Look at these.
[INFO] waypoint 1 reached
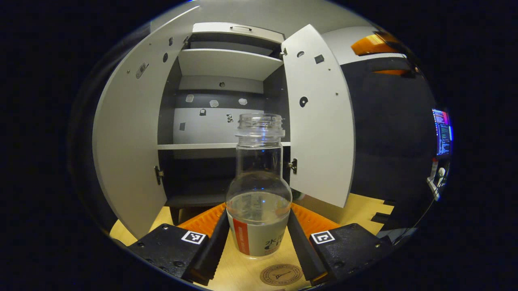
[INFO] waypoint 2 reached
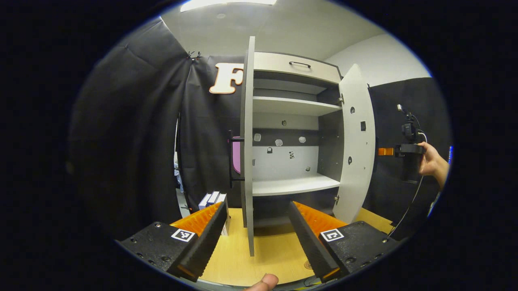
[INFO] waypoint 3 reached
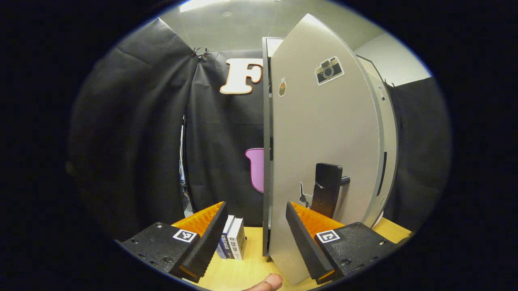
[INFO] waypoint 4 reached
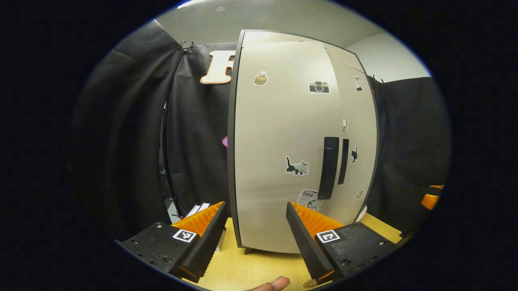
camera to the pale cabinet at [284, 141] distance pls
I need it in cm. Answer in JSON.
{"answer_cm": 28.2}
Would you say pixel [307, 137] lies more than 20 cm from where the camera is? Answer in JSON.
{"answer": true}
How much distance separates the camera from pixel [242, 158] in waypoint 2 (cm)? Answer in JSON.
{"answer_cm": 46.9}
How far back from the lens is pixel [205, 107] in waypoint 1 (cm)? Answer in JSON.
{"answer_cm": 59.1}
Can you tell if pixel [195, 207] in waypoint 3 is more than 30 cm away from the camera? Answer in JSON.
{"answer": true}
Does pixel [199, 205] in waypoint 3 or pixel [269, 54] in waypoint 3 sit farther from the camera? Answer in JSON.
{"answer": "pixel [199, 205] in waypoint 3"}
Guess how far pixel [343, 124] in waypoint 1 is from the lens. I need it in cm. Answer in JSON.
{"answer_cm": 25.9}
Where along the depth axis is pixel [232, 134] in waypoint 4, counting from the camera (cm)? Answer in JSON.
{"answer_cm": 29.8}
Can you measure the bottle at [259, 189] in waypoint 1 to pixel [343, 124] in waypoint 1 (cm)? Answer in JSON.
{"answer_cm": 28.0}
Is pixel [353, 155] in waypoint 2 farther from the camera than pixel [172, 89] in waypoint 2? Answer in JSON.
{"answer": false}
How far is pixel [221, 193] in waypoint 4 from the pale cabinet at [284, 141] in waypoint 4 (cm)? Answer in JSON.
{"answer_cm": 58.4}
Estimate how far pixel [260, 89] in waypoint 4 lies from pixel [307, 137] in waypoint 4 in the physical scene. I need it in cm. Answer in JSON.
{"answer_cm": 17.0}
